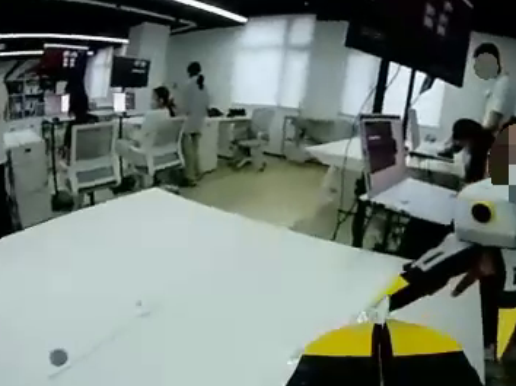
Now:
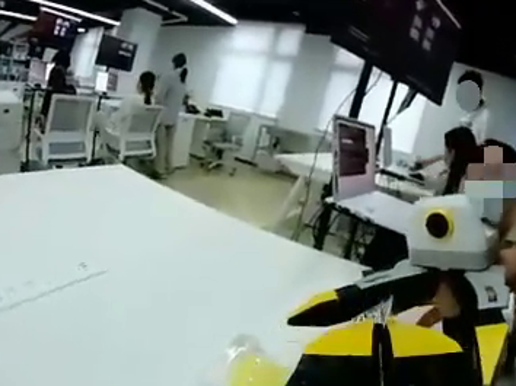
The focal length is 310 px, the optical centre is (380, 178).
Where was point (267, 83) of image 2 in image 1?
[285, 75]
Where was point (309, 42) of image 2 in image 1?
[323, 29]
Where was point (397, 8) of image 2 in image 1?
[408, 0]
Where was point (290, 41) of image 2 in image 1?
[303, 30]
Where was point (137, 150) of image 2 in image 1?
[166, 163]
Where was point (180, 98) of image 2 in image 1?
[200, 105]
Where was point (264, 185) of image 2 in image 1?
[296, 175]
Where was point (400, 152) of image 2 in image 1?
[426, 127]
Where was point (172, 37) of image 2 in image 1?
[183, 44]
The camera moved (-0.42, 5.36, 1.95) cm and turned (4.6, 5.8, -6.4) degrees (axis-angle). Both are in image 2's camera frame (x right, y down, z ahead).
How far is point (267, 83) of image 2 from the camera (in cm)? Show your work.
Match in image 1: (285, 75)
Lens distortion: too large to triangulate
Depth ≈ 471.4 cm
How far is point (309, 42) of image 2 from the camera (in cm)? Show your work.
Match in image 1: (323, 29)
Lens distortion: too large to triangulate
Depth ≈ 469.3 cm
